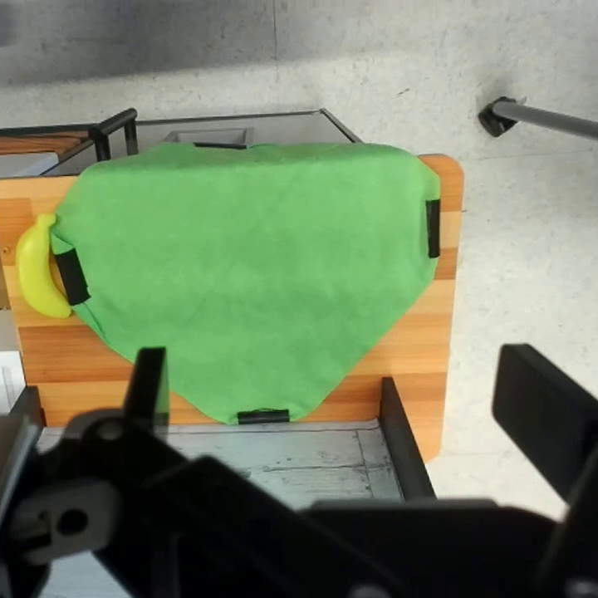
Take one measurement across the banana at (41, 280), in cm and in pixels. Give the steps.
Physical span ≈ 8.1 cm
Endpoints: (32, 225), (48, 315)
Span in the image = sqrt((48 - 32)^2 + (315 - 225)^2) = 91 px
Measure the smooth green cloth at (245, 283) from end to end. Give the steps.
Physical span ≈ 30.8 cm
Endpoints: (87, 284), (429, 283)
Span in the image = sqrt((429 - 87)^2 + (284 - 283)^2) = 342 px
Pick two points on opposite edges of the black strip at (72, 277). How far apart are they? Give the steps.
Physical span ≈ 4.7 cm
Endpoints: (65, 252), (80, 302)
Span in the image = sqrt((80 - 65)^2 + (302 - 252)^2) = 52 px
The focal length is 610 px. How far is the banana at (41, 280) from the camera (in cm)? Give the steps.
Depth = focal length * physical span / span in the image = 610 * 8.1 / 91 = 54.3 cm
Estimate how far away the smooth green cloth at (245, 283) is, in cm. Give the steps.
Depth = focal length * physical span / span in the image = 610 * 30.8 / 342 = 54.9 cm
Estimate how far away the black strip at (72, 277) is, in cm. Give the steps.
Depth = focal length * physical span / span in the image = 610 * 4.7 / 52 = 55.1 cm
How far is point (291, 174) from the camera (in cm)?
51.8
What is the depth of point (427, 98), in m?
1.068
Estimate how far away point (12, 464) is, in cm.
10.1
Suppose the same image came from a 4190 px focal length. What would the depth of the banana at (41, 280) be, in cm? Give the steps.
Depth = focal length * physical span / span in the image = 4190 * 8.1 / 91 = 373.0 cm
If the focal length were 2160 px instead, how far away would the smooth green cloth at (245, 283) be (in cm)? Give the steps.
Depth = focal length * physical span / span in the image = 2160 * 30.8 / 342 = 194.5 cm
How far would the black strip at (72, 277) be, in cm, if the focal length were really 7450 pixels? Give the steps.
Depth = focal length * physical span / span in the image = 7450 * 4.7 / 52 = 673.4 cm
